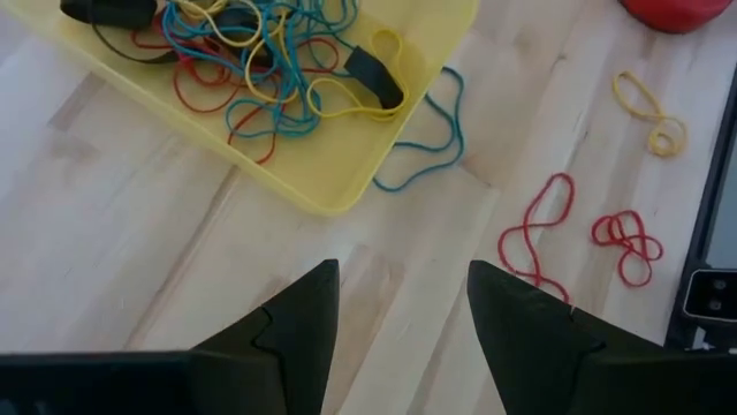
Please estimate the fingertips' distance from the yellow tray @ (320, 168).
18cm.
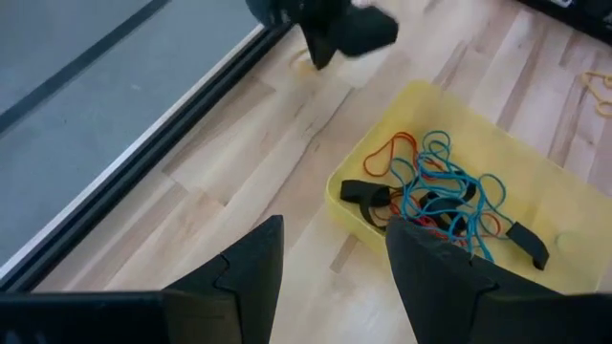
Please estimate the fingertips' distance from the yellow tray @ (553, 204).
39cm.
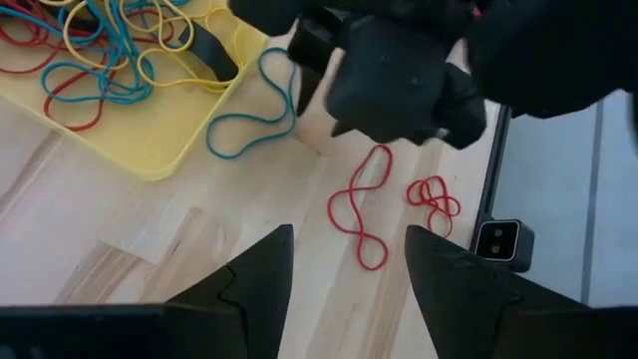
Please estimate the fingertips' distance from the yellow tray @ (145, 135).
20cm.
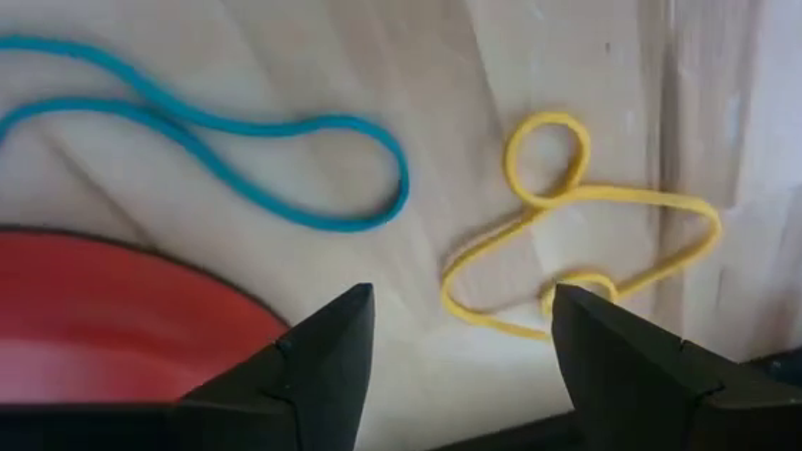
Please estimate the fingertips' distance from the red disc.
9cm.
